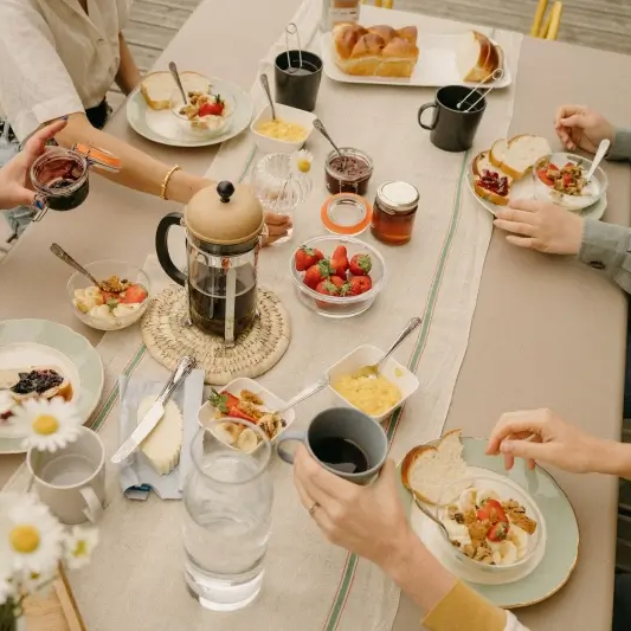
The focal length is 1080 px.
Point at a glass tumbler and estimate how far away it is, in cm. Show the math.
Location: (227, 515)
Edge pixels: (223, 610), (230, 418)
Span in the image = √((230 − 223)² + (610 − 418)²) = 192 px
Actual span ≈ 20.6 cm
Distance = focal length × actual span ÷ span in the image = 1080 × 20.6 ÷ 192 = 115.9 cm
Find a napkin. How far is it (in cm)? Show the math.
Location: (137, 462)
Edge pixels: (146, 498), (165, 382)
Span in the image = √((165 − 146)² + (498 − 382)²) = 118 px
Actual span ≈ 14.4 cm
Distance = focal length × actual span ÷ span in the image = 1080 × 14.4 ÷ 118 = 131.8 cm
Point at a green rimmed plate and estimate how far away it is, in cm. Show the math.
Location: (553, 530)
Edge pixels: (432, 443), (562, 585)
Span in the image = √((562 − 432)² + (585 − 443)²) = 193 px
Actual span ≈ 21.8 cm
Distance = focal length × actual span ÷ span in the image = 1080 × 21.8 ÷ 193 = 122.0 cm
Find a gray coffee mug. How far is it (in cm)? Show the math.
Location: (342, 444)
Edge pixels: (282, 432), (386, 452)
Span in the image = √((386 − 282)² + (452 − 432)²) = 106 px
Actual span ≈ 11.8 cm
Distance = focal length × actual span ÷ span in the image = 1080 × 11.8 ÷ 106 = 120.2 cm
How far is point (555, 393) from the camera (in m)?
1.370
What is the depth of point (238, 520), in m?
1.150
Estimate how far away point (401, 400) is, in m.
1.337
